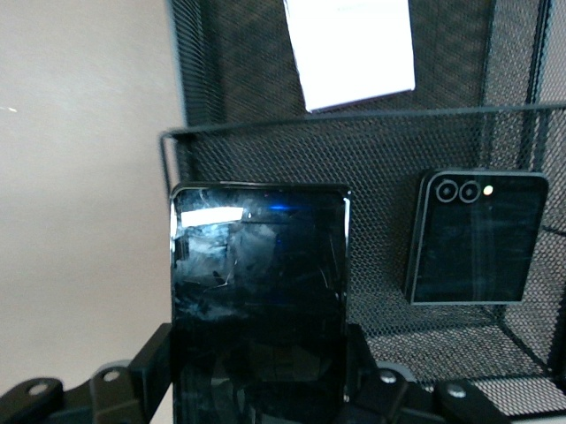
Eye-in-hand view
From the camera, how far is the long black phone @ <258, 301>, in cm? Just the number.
14.0
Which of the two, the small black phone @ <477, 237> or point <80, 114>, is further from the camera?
point <80, 114>
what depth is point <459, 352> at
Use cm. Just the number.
27.5
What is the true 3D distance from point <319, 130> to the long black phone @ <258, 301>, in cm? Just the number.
9.7
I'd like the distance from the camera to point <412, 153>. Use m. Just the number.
0.293
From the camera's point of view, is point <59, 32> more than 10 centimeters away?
Yep
